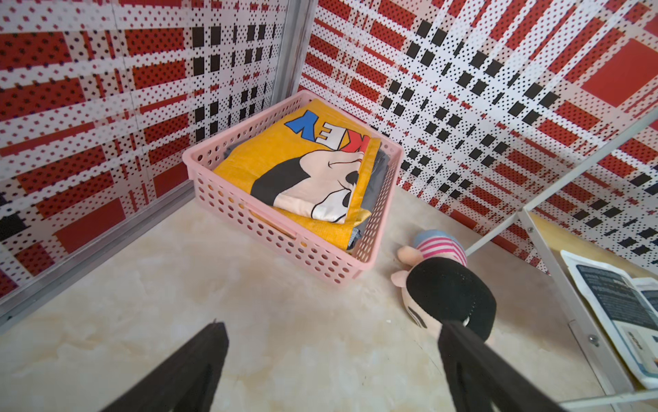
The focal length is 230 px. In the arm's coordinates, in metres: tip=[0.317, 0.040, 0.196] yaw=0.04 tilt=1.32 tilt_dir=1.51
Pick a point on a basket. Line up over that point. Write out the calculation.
Basket: at (271, 228)
Spot straight below the gripper: (259, 410)
Offset right in the image ≈ -0.031 m, after correcting for the viewing angle (in raw pixels, the point is right of the landing spot)
Offset up in the image ≈ 0.156 m
Image right, in the arm's axes = (cos(yaw), sin(yaw)) = (cos(0.04), sin(0.04)) = (0.999, 0.040)
Image up, in the arm's axes = (-sin(yaw), cos(yaw)) = (-0.040, 0.999)
Move = offset right · image right + offset up · image up = -0.031 · (0.999, 0.040) + 0.156 · (-0.040, 0.999) = (-0.037, 0.155) m
New position = tip + move = (0.317, 0.040) + (-0.037, 0.155) = (0.280, 0.195) m
Distance to move = √((-0.037)² + 0.155²) = 0.159 m
Lined up before the move (within 0.02 m)? 0.159 ≥ 0.02, so no
